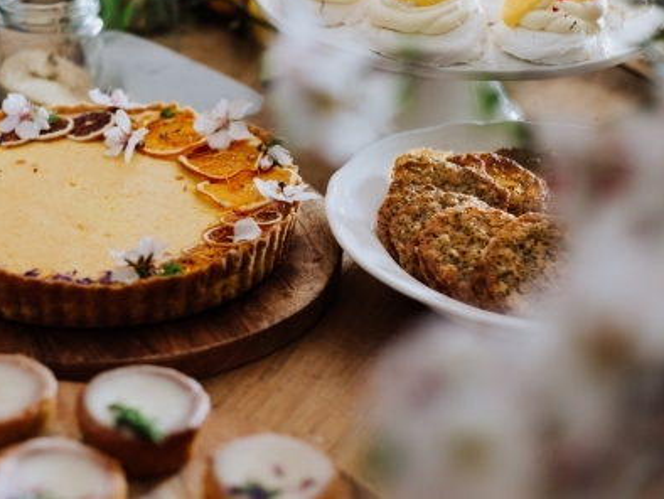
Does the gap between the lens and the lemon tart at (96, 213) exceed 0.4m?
Yep.
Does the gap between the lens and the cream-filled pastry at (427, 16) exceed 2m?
Nope.
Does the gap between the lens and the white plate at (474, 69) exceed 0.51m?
Yep.
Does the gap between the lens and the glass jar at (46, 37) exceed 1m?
Yep.
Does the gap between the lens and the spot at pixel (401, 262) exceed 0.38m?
Yep.
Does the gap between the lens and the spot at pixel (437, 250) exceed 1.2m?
Nope.
